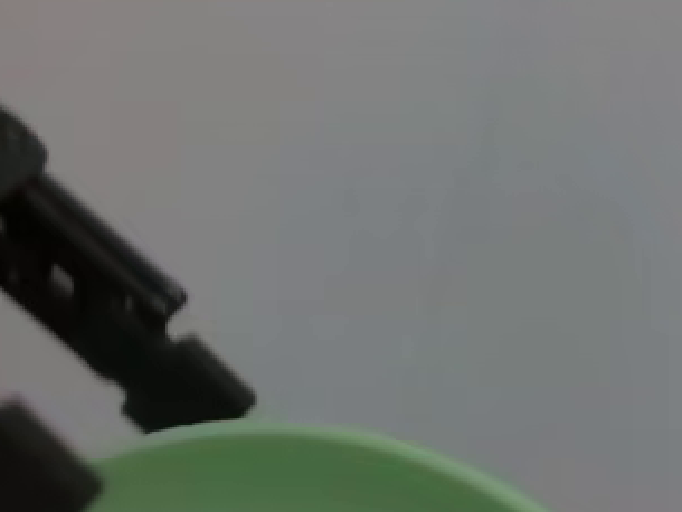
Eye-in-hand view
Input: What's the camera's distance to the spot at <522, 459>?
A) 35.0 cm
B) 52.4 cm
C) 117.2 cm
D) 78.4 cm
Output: B
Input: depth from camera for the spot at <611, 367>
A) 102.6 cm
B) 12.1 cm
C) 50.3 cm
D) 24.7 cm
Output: C
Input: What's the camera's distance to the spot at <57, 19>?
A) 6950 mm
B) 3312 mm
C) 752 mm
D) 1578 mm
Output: C
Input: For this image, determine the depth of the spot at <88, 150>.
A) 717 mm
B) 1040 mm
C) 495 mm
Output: A
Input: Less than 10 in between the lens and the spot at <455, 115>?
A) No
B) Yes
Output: A
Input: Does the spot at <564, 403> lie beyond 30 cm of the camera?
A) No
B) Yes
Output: B
